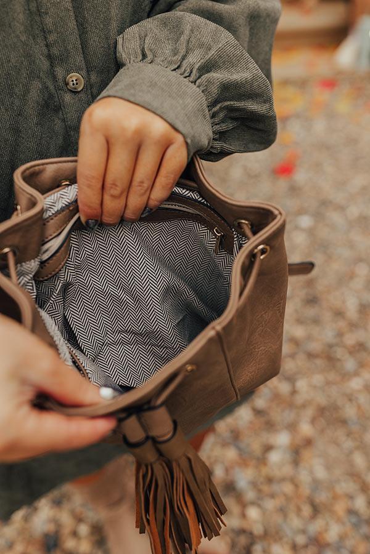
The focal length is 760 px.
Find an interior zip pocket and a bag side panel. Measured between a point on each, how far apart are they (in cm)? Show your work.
Interior zip pocket: at (173, 212), depth ~ 64.1 cm
Bag side panel: at (259, 322), depth ~ 61.4 cm
Gap across the image ~ 11.6 cm
Depth gap = 64.1 - 61.4 = 2.7 cm
Total distance = sqrt(gap across the image**2 + depth gap**2) = sqrt(11.6**2 + 2.7**2) = 11.9 cm
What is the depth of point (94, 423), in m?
0.504
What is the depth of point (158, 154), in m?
0.575
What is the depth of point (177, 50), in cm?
61.2
